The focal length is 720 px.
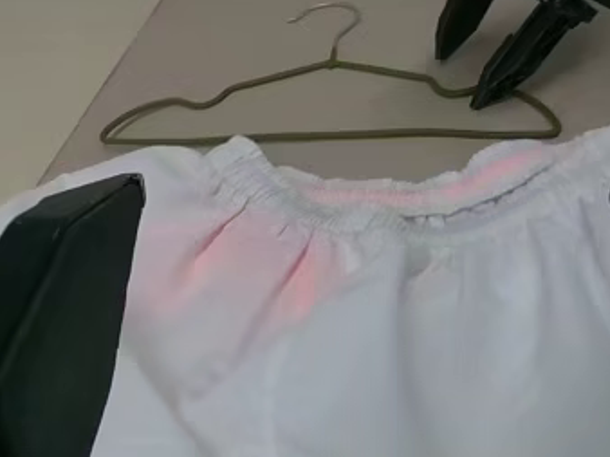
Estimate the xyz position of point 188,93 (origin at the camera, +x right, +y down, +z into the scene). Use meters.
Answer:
(-0.085, -0.099, 0.514)

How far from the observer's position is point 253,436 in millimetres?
279

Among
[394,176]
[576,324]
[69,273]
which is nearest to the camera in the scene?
[69,273]

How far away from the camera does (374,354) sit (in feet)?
0.955

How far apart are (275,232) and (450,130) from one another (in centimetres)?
12.7

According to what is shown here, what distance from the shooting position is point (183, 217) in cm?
38.5

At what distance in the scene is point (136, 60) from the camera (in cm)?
56.7

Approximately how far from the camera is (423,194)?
1.158 feet

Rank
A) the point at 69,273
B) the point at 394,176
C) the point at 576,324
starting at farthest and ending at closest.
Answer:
the point at 394,176 > the point at 576,324 > the point at 69,273

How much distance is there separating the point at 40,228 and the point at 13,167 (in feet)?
1.475

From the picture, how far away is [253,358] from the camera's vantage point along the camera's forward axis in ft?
0.992

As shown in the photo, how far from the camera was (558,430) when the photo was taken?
0.880 ft

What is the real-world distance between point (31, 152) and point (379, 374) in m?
0.328

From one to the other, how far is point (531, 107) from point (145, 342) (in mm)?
258

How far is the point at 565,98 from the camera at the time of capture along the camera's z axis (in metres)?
0.418

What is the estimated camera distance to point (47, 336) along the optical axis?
0.232 feet

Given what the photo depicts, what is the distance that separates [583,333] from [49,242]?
25.5 centimetres

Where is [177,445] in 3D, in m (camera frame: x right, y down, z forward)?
(-0.049, 0.083, 0.282)

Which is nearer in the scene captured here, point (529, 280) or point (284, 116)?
point (529, 280)

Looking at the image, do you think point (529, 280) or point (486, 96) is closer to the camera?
point (529, 280)

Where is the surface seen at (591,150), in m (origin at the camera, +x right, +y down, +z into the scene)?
(0.124, -0.034, 0.308)

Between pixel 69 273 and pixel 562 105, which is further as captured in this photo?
pixel 562 105

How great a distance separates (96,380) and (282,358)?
0.216 meters
